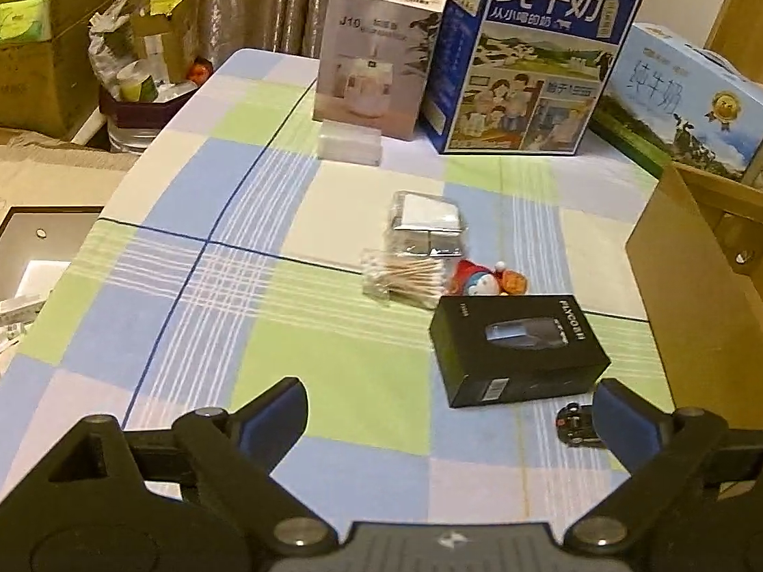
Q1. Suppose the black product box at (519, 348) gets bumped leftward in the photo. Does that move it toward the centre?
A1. yes

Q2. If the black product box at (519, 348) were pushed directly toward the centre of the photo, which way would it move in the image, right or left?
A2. left

